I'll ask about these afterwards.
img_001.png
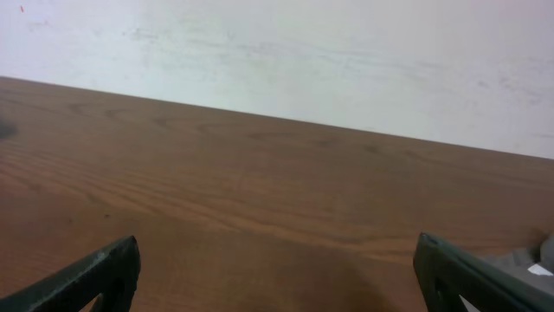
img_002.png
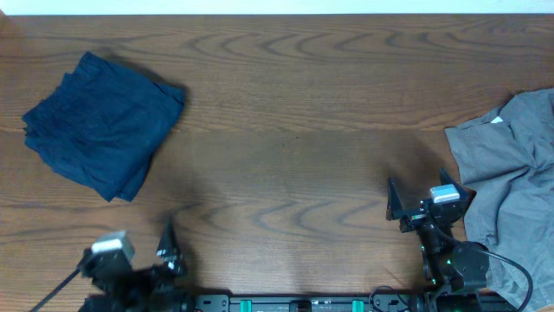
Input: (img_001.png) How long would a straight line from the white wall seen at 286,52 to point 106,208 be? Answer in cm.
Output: My estimate is 40.8 centimeters.
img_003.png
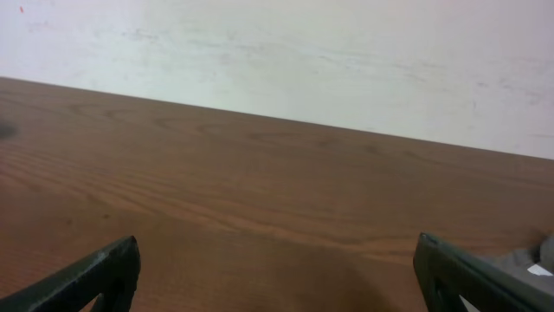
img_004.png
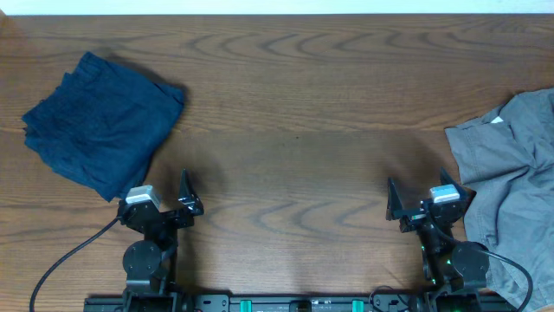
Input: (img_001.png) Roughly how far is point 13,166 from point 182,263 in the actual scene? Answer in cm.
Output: 31.5 centimeters
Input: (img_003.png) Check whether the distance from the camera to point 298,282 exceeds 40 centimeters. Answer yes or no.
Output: no
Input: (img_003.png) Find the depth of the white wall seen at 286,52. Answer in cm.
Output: It's 54.9 centimeters away.
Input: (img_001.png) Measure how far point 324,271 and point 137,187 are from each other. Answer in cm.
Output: About 26.4 centimeters.
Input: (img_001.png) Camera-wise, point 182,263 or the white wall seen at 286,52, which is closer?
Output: Point 182,263, I think.
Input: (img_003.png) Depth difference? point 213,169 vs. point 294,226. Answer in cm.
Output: Point 213,169 is 9.1 centimeters farther back.
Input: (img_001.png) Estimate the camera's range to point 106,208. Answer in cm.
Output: Depth: 33.9 centimeters.
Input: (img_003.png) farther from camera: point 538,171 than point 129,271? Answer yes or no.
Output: yes
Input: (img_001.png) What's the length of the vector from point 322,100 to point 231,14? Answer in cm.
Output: About 24.4 centimeters, straight-line.
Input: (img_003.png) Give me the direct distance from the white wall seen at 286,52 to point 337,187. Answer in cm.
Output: About 28.8 centimeters, straight-line.
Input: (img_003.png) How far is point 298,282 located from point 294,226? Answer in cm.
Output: ~7.5 centimeters
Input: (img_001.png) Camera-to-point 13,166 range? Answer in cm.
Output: Roughly 39.6 centimeters from the viewpoint.
